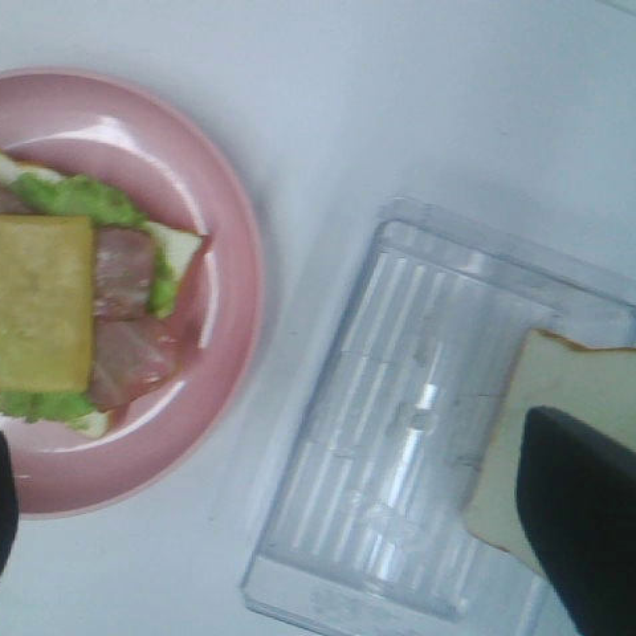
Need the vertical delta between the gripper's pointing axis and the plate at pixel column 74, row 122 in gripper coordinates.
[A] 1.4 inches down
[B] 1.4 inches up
[B] 1.4 inches up
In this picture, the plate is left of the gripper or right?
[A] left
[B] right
[A] left
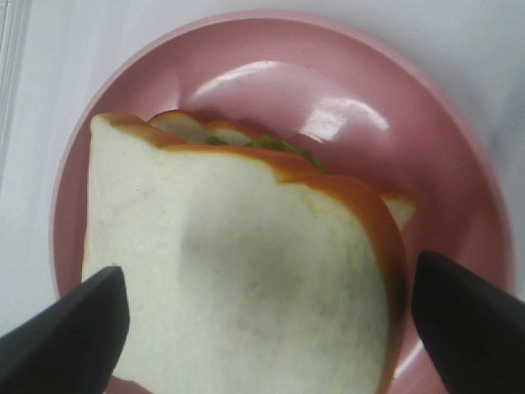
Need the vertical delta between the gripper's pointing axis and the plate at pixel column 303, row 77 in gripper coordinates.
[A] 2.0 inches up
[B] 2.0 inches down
[A] 2.0 inches up
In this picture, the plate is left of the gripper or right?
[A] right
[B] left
[A] right
